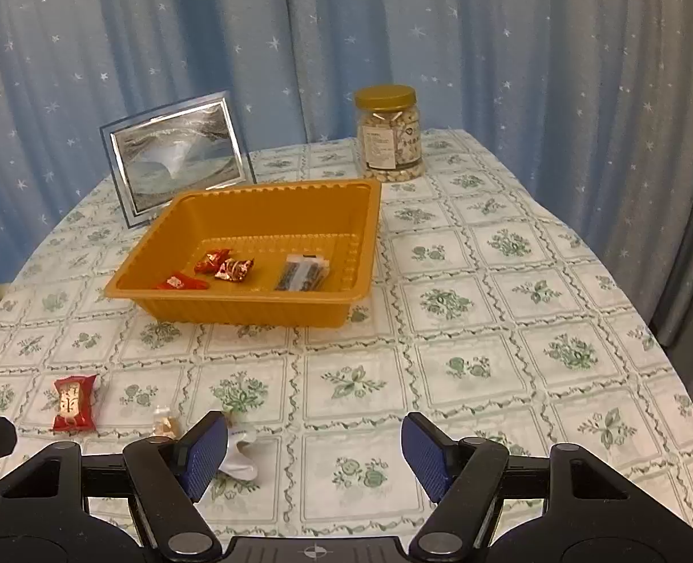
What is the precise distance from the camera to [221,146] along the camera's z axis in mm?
632

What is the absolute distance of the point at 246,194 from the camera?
0.522 m

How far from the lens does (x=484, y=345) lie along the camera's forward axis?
36.9 centimetres

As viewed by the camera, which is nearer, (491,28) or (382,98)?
(382,98)

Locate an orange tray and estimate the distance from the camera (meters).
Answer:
(253,312), 0.395 meters

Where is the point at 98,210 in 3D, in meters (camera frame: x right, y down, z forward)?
(-0.461, -0.144, 0.700)

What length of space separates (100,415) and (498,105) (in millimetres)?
970

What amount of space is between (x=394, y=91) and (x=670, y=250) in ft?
3.451

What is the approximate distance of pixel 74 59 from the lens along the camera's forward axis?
0.695m

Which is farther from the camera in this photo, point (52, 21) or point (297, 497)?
point (52, 21)

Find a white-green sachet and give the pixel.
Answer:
(241, 471)

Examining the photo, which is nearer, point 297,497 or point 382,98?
point 297,497

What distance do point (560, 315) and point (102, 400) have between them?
0.458 metres

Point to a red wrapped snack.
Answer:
(75, 401)

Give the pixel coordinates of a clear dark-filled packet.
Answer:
(302, 273)

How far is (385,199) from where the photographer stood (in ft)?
1.973

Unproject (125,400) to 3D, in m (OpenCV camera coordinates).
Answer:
(-0.206, 0.110, 0.351)

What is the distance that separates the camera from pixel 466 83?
32.04 inches

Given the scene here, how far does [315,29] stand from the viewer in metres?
0.724

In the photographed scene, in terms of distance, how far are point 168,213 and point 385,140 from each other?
1.065ft

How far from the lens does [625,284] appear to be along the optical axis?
1.215 meters
